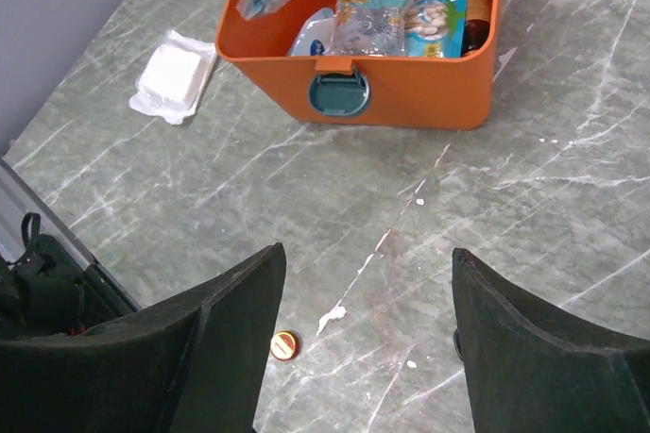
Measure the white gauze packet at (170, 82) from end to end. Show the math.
Actual span ≈ 10.3 cm
Edge pixels: (158, 115), (188, 38)
Apparent span = √((188 - 158)² + (115 - 38)²) = 83 px
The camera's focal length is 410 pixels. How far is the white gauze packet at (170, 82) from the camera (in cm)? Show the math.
Distance from the camera = focal length × actual span / apparent span = 410 × 10.3 / 83 = 50.9 cm
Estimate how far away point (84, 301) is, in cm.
43.4
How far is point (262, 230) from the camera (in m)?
0.417
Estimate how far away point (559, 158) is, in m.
0.358
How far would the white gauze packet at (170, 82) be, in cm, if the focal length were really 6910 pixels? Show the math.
Distance from the camera = focal length × actual span / apparent span = 6910 × 10.3 / 83 = 857.5 cm
